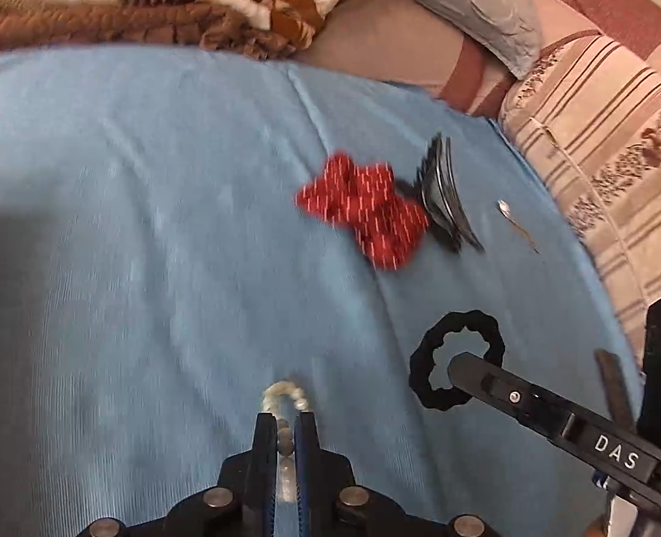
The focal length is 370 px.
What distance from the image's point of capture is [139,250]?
17.9cm

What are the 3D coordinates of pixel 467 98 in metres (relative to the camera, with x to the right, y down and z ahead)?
(0.257, -0.320, 0.601)

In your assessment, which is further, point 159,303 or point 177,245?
point 177,245

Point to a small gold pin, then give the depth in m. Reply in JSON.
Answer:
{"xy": [508, 213], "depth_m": 0.423}

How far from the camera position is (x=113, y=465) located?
0.116m

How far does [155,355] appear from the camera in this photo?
0.502 feet

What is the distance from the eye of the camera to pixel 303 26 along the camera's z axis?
384mm

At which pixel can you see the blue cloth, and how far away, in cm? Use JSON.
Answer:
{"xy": [146, 225], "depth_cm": 19.0}

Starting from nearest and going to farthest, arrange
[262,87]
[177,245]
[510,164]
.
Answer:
[177,245] < [262,87] < [510,164]

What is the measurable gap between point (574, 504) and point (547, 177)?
505 mm

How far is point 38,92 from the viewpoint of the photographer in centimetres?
21.0

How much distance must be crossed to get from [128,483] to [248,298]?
0.113 metres

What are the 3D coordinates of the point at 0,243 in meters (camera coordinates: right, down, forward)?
(-0.174, -0.023, 0.140)

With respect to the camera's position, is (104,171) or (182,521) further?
(104,171)

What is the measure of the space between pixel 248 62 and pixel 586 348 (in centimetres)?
50.9

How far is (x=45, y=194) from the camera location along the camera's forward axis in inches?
6.64

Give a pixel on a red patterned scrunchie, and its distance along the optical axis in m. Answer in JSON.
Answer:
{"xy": [363, 213], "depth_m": 0.238}

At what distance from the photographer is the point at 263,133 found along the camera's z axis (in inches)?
11.20

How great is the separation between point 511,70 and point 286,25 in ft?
1.329

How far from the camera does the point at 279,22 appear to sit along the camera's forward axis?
1.211 ft
